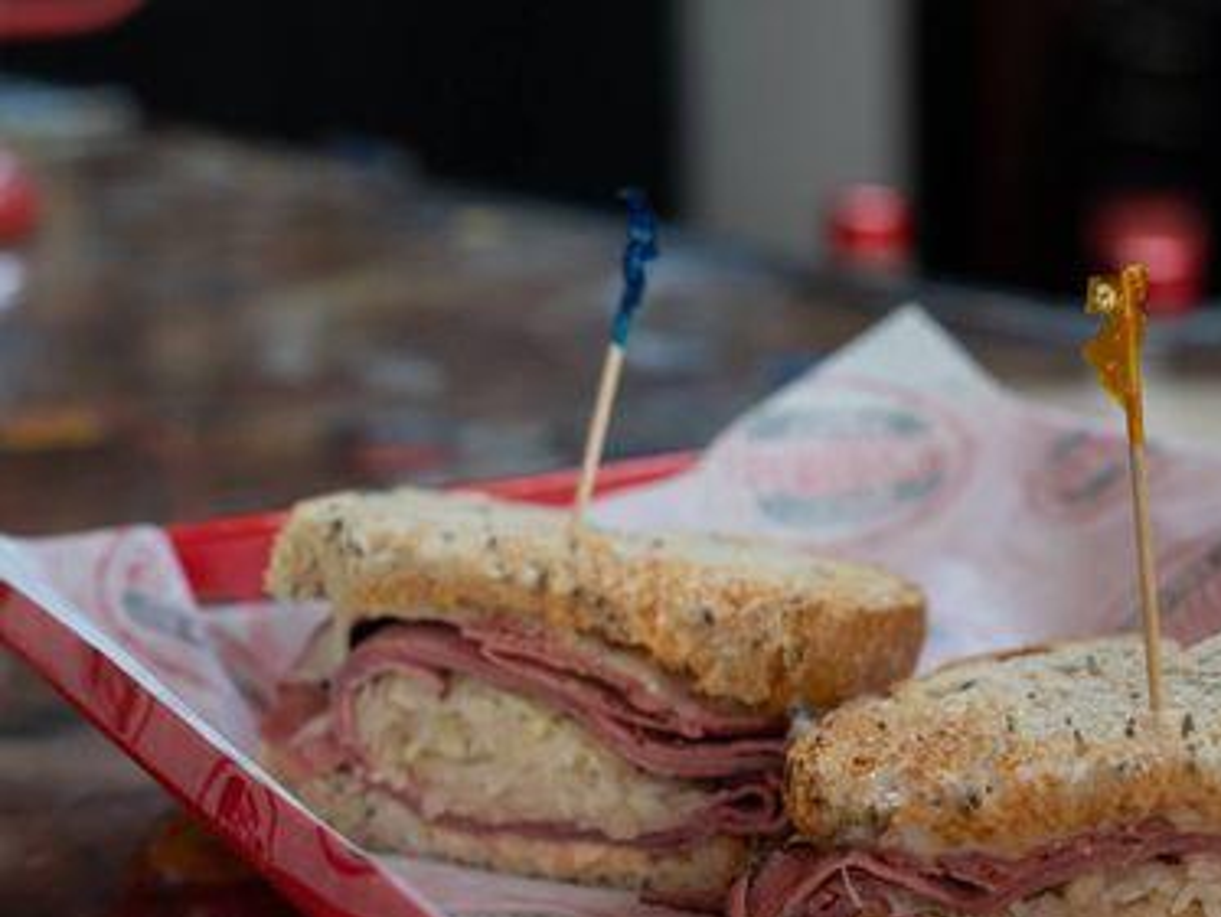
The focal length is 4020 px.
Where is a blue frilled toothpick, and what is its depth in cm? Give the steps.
Location: (618, 337)
Opposite edges: (579, 523), (644, 194)
Size in the image = √((644 − 579)² + (523 − 194)²) = 335 px
Real size ≈ 5.7 cm
Distance = focal length × real size / size in the image = 4020 × 5.7 / 335 = 68.4 cm
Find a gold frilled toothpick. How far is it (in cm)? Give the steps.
Location: (1127, 393)
Opposite edges: (1114, 275), (1157, 713)
Size in the image = √((1157 − 1114)² + (713 − 275)²) = 440 px
Real size ≈ 6.6 cm
Distance = focal length × real size / size in the image = 4020 × 6.6 / 440 = 60.3 cm
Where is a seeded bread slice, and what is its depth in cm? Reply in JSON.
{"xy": [1199, 761], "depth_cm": 59.1}
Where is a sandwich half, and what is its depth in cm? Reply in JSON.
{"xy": [1147, 820], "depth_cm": 59.8}
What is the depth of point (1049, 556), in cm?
78.4
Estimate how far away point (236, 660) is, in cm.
74.5
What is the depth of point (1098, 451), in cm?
78.6
